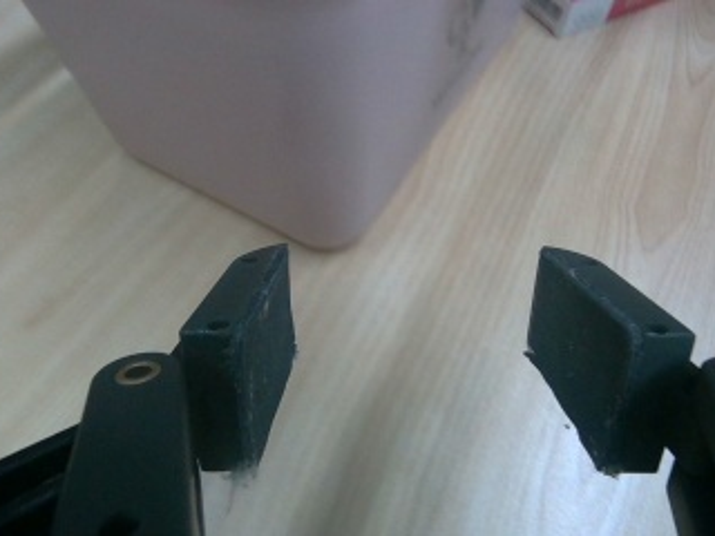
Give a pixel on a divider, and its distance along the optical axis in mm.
divider not found
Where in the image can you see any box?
<264, 110>
